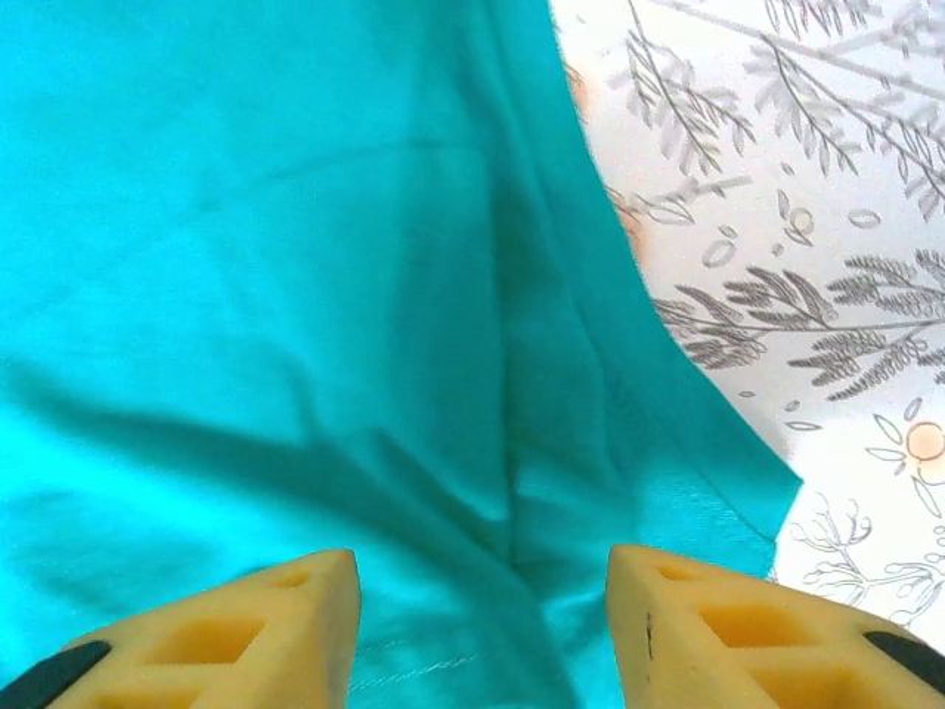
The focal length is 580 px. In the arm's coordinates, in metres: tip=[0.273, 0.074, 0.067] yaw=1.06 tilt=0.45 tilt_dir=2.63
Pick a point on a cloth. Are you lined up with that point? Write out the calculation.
Cloth: pixel (327, 303)
Spot straight below the gripper: (481, 497)
Offset right in the picture ≈ -0.038 m
Offset up in the picture ≈ 0.049 m
Picture right, in the arm's axes = (cos(yaw), sin(yaw)) = (cos(1.06), sin(1.06)) = (0.489, 0.872)
Picture up, in the arm's axes = (-sin(yaw), cos(yaw)) = (-0.872, 0.489)
Move = offset right × picture right + offset up × picture up = -0.038 × (0.489, 0.872) + 0.049 × (-0.872, 0.489) = (-0.061, -0.009) m
New position = tip + move = (0.273, 0.074) + (-0.061, -0.009) = (0.212, 0.065) m
Length of the move = √((-0.061)² + (-0.009)²) = 0.062 m
Lined up (within 0.02 m)? 0.062 ≥ 0.02, so no
